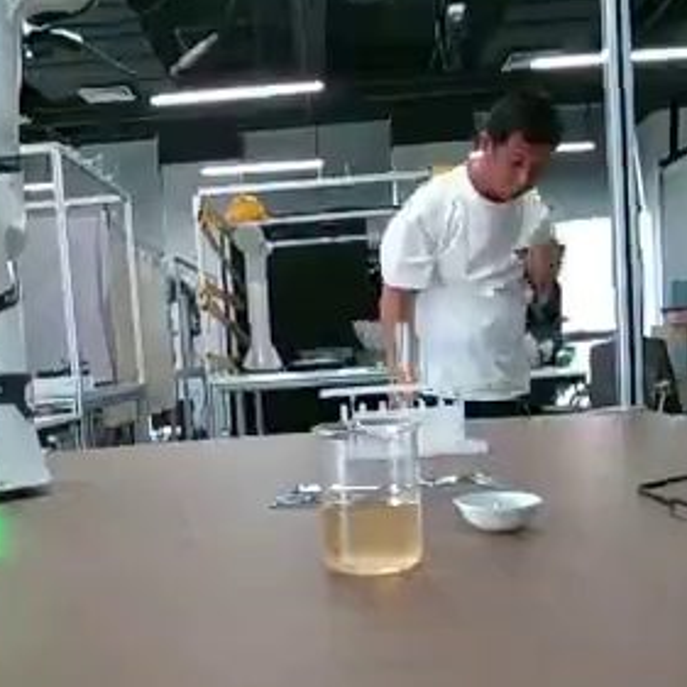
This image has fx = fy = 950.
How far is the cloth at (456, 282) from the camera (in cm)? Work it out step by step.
Real size ≈ 35.8 cm
Endpoints: (382, 270), (527, 294)
Apparent size = √((527 - 382)² + (294 - 270)²) = 147 px
Depth = focal length · real size / apparent size = 950 · 35.8 / 147 = 231.4 cm
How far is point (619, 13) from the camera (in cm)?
165.6
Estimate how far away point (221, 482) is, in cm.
119.3
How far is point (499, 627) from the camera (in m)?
0.515
